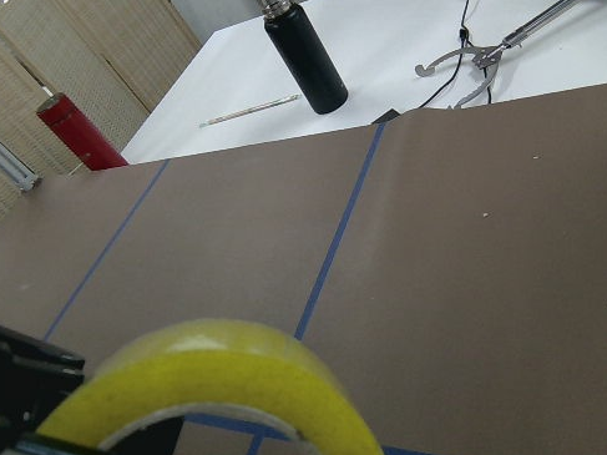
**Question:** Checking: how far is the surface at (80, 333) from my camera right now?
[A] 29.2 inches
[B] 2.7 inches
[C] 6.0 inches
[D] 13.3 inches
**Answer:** A

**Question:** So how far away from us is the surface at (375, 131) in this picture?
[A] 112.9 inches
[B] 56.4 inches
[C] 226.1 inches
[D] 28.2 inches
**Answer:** D

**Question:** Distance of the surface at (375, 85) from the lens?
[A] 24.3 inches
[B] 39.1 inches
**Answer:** B

